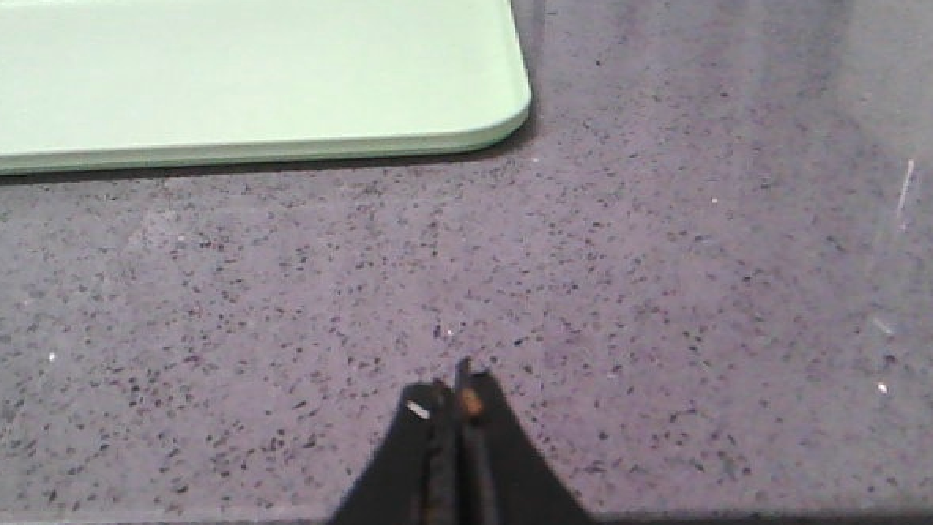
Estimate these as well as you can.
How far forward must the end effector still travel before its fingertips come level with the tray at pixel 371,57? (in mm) Approximately 315 millimeters.
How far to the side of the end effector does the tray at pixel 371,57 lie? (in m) 0.040 meters to the left to line up with the tray at pixel 371,57.
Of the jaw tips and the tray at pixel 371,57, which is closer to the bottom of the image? The jaw tips are closer to the bottom edge than the tray at pixel 371,57.
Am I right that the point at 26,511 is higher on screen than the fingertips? No.
